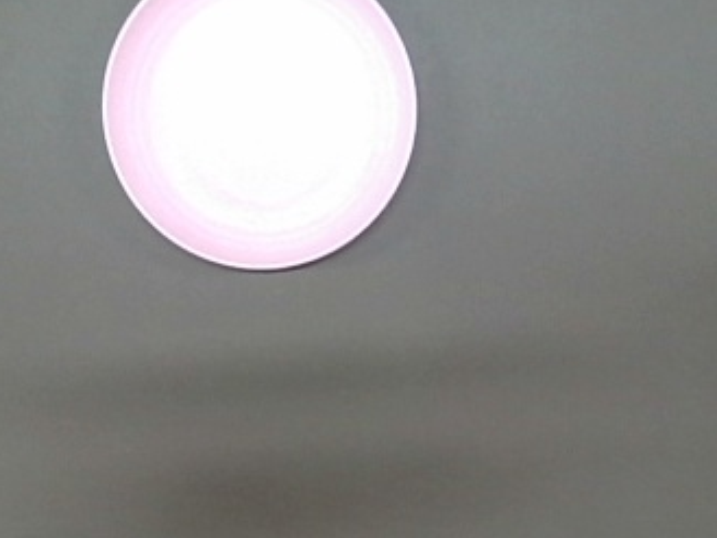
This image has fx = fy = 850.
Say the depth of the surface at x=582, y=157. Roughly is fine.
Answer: Maybe 58 centimetres.
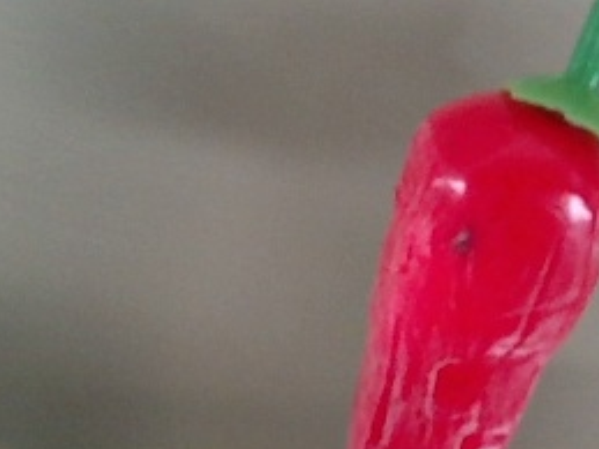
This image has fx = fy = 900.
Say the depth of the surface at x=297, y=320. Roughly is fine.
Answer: Maybe 21 centimetres.
